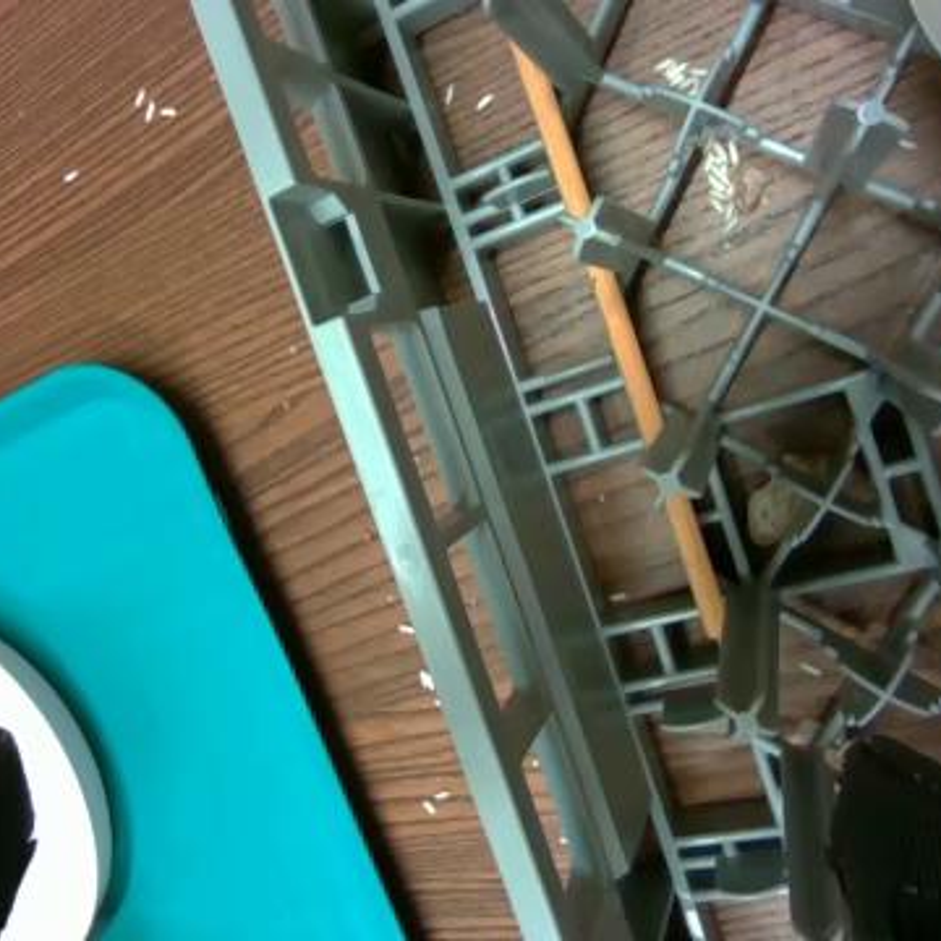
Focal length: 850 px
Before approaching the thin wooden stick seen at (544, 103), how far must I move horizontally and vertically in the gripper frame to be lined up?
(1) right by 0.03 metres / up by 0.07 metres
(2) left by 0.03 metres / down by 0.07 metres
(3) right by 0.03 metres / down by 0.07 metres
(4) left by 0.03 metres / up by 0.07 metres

(1)

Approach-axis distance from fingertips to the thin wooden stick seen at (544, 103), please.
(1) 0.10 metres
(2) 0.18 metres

(2)

